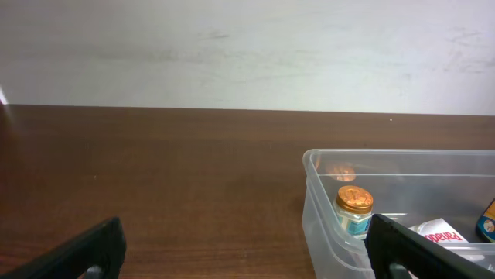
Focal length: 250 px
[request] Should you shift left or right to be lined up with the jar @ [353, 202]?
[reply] right
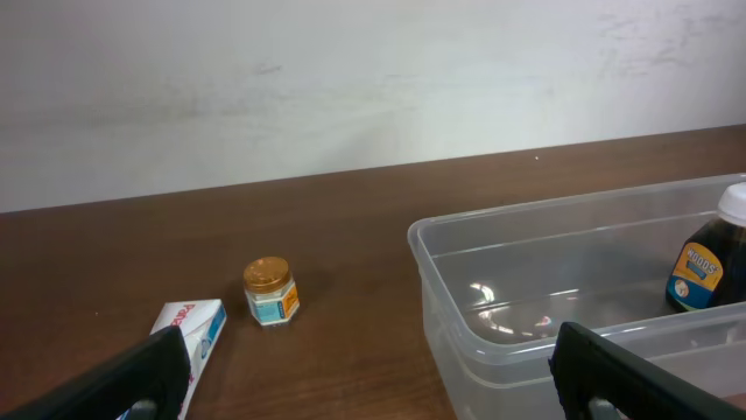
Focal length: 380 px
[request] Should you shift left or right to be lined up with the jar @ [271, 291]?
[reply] left
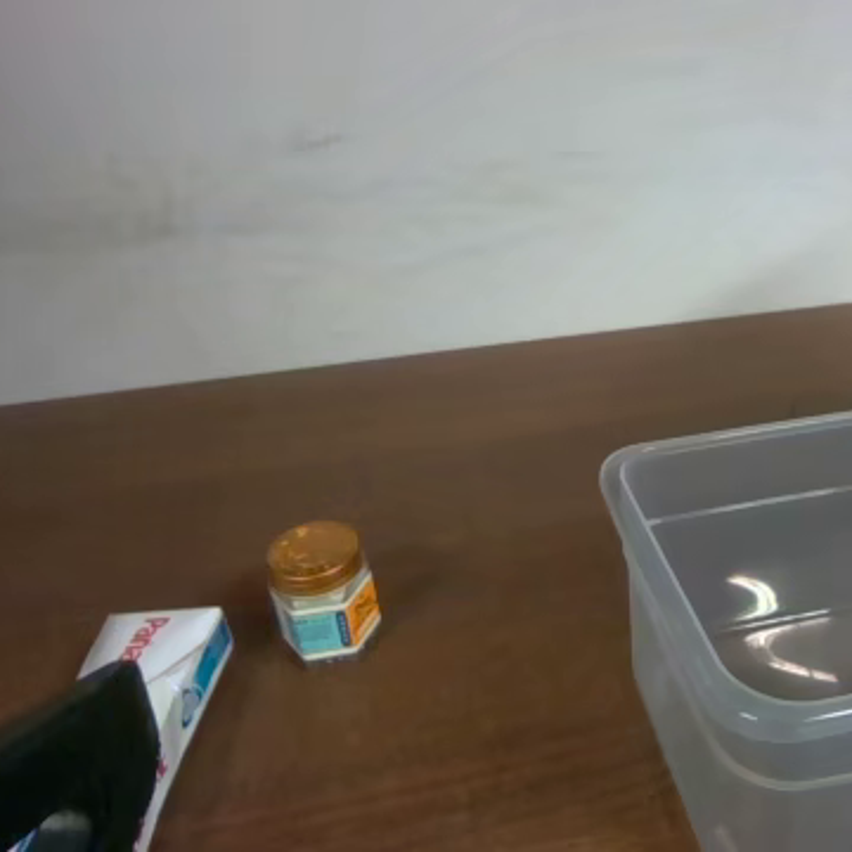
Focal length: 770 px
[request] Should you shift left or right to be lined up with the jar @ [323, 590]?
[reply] left
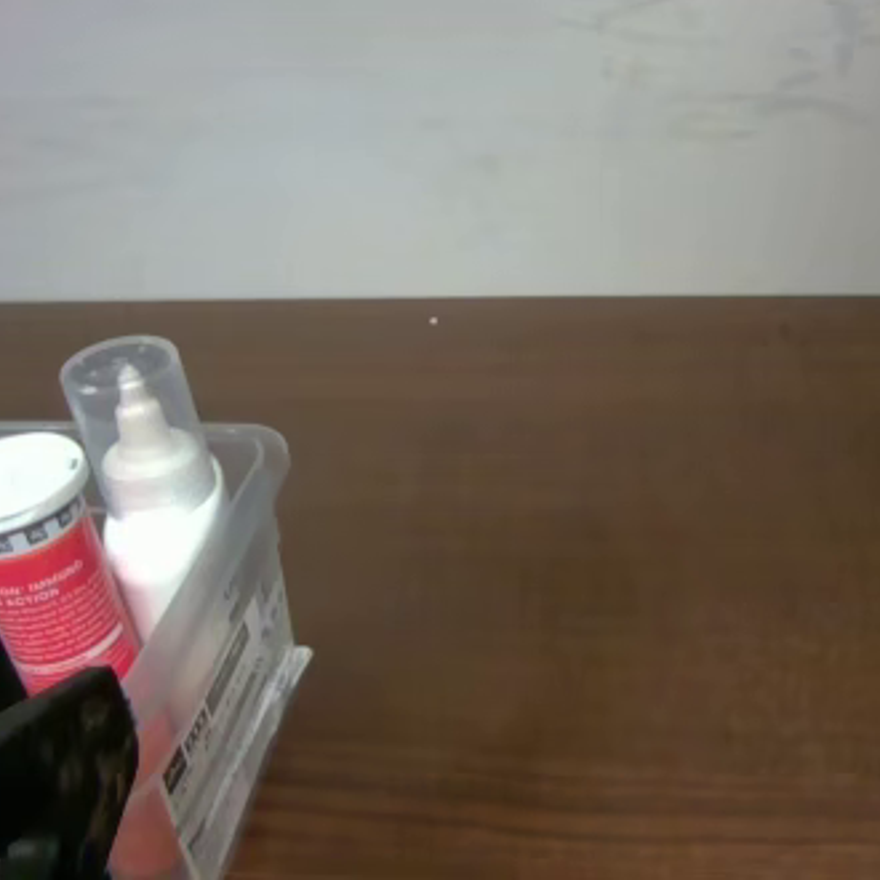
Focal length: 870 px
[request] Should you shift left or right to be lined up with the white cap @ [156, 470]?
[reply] left
